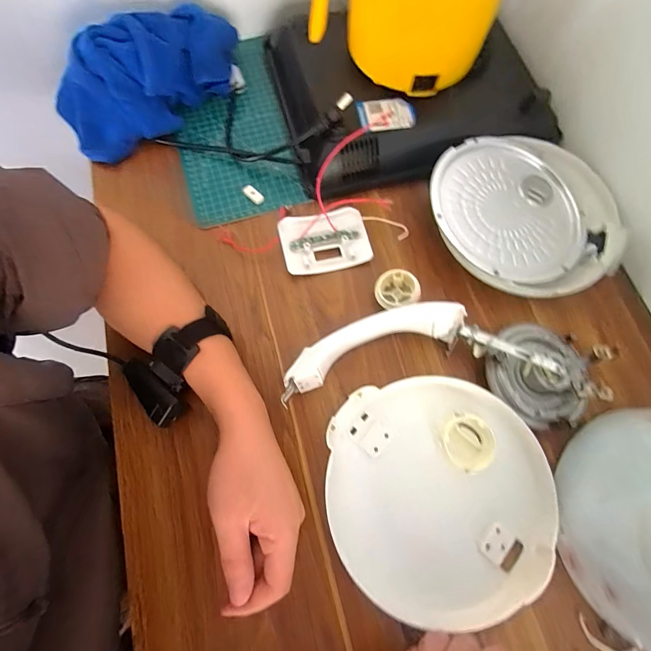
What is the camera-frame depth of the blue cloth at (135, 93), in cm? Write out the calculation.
Opposite edges: (57, 88), (230, 87)
Actual size across the line of sight ≈ 21.6 cm
Size in the image = sqrt((230 - 57)^2 + (88 - 87)^2) = 173 px
Focal length ≈ 350 px
Depth = focal length * actual size / size in the image = 350 * 21.6 / 173 = 43.7 cm
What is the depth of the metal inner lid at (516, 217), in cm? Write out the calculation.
Opposite edges: (432, 214), (620, 214)
Actual size across the line of sight ≈ 21.3 cm
Size in the image = 620 - 432 = 188 px
Depth = focal length * actual size / size in the image = 350 * 21.3 / 188 = 39.7 cm
